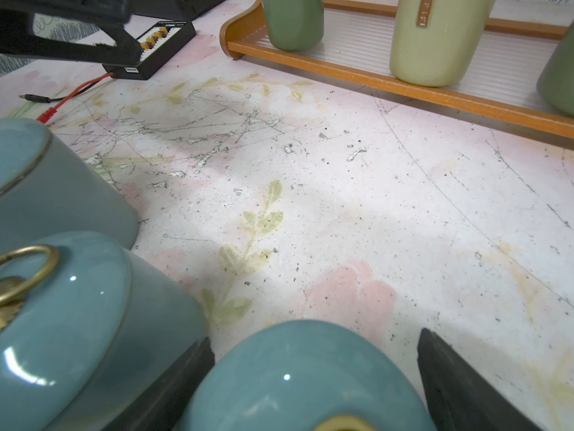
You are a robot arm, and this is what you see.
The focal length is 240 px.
the sage green canister near (294,18) horizontal side vs hand:
left
gripper advance to level with the sage green canister near (294,18):
27.9 cm
the light blue tea canister near (74,343) distance (gripper tips):
8.0 cm
tool-frame up/down offset to the sage green canister near (294,18):
up: 14.8 cm
